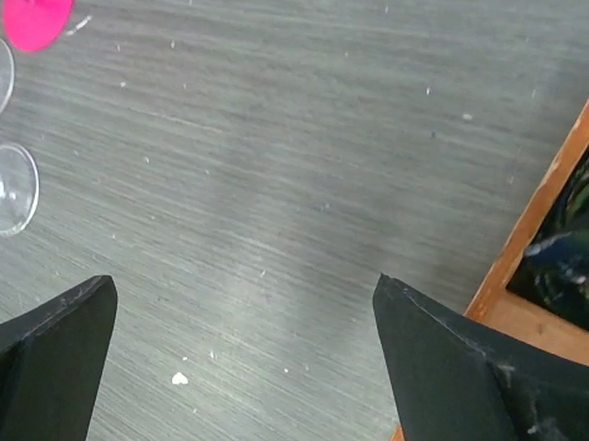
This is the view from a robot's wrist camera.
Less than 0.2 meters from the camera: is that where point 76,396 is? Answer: yes
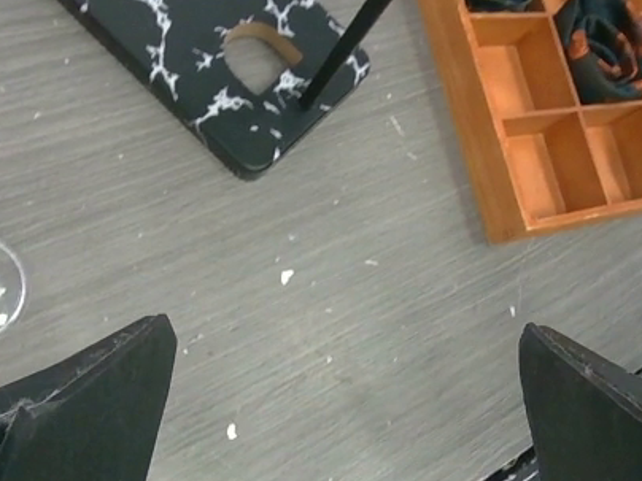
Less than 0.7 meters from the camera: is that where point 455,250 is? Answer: yes
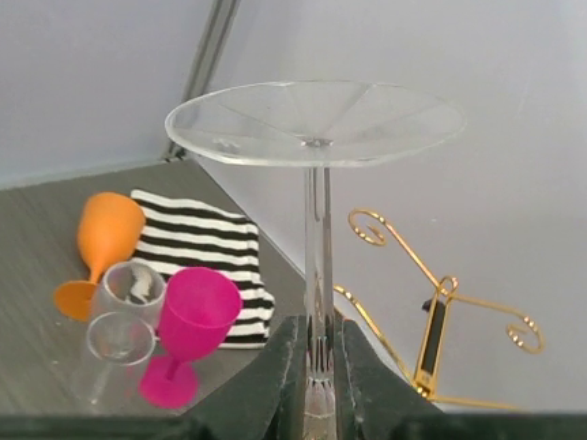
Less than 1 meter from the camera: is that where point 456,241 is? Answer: yes
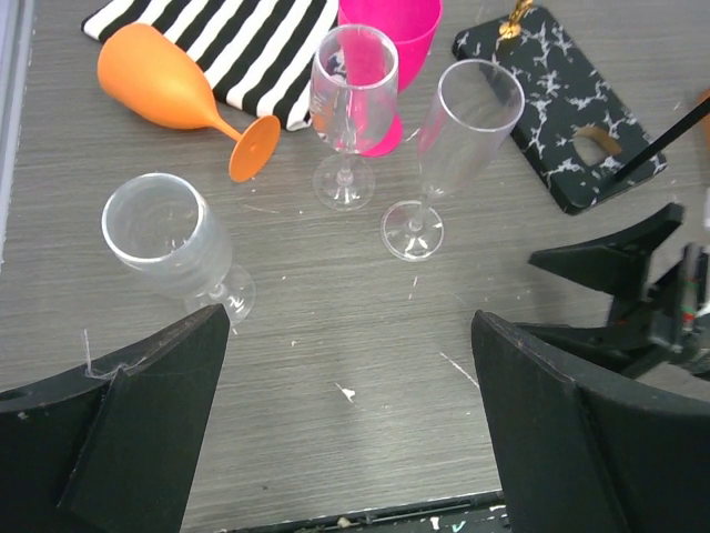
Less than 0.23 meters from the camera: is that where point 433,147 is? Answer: no
